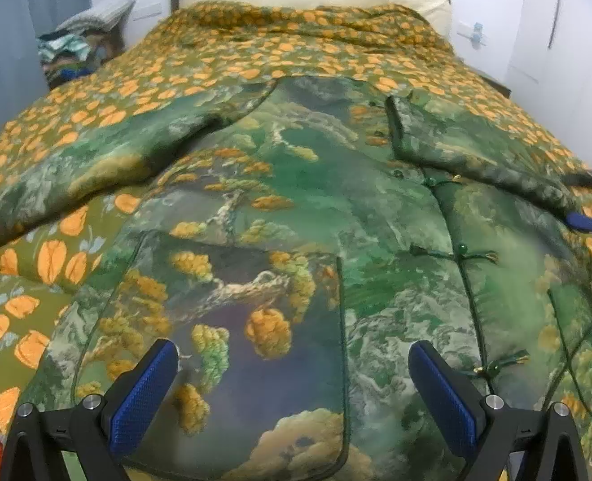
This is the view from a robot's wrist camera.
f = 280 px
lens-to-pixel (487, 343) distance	0.153 metres
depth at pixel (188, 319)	0.150 metres
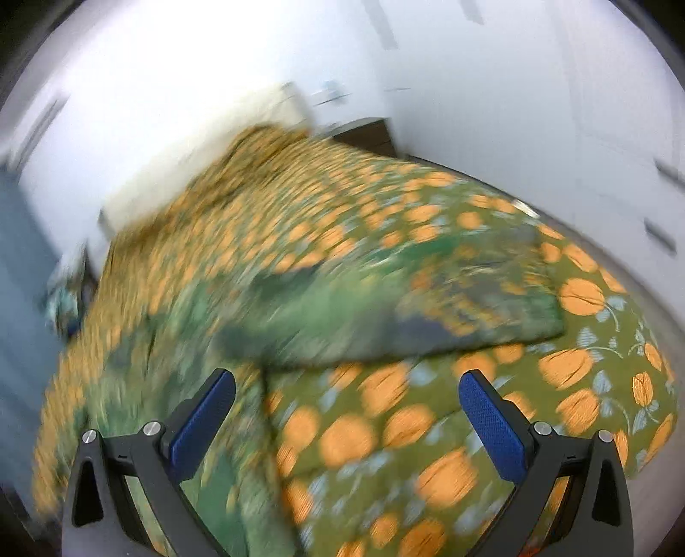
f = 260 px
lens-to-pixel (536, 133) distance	0.784 metres
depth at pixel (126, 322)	0.556 metres
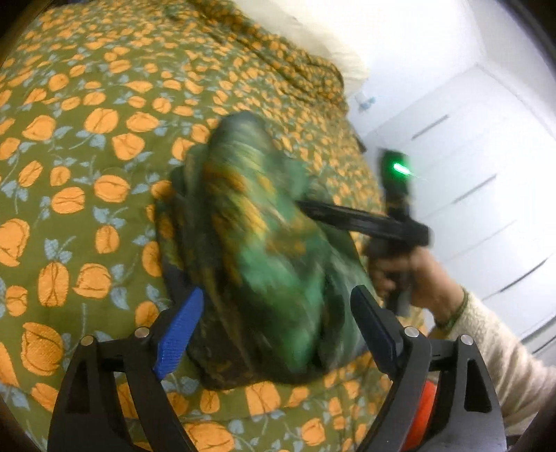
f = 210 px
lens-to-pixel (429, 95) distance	1.602 metres
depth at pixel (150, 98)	0.245 metres
